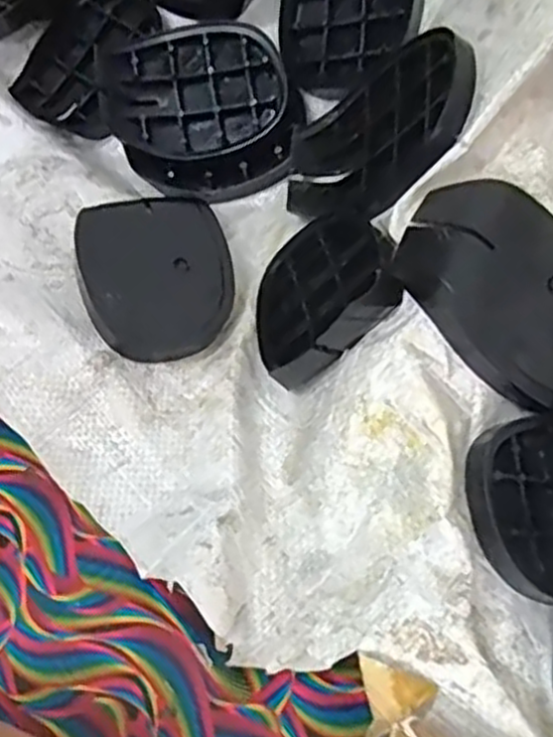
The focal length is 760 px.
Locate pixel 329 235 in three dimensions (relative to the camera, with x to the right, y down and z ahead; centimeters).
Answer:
(3.0, -7.6, 43.8)

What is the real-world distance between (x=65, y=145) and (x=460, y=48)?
26.1cm

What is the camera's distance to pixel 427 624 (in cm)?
31.8

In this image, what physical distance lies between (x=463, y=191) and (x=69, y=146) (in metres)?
0.271

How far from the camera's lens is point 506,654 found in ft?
1.107

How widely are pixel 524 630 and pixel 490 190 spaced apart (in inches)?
8.26

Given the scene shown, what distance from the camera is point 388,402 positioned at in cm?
35.8

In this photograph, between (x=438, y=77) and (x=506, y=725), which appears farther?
(x=438, y=77)

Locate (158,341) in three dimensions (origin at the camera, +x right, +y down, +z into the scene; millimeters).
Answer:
(-67, -15, 425)

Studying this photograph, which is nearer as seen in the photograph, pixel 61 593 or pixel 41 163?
pixel 61 593

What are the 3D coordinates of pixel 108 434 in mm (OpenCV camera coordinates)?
(-88, 34, 393)

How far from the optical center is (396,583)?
32.9 cm

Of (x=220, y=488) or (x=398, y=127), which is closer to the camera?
(x=220, y=488)

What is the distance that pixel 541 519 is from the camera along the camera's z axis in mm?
362

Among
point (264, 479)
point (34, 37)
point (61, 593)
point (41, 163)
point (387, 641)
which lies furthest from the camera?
point (34, 37)

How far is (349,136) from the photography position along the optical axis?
467mm

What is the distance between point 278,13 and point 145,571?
0.383m

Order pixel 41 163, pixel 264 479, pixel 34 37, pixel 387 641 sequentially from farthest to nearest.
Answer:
pixel 34 37 > pixel 41 163 > pixel 264 479 > pixel 387 641

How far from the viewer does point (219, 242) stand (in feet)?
1.514

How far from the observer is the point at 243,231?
1.607 ft

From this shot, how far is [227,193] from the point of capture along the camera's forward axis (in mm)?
493

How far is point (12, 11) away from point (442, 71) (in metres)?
0.316

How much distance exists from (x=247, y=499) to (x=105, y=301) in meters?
0.136
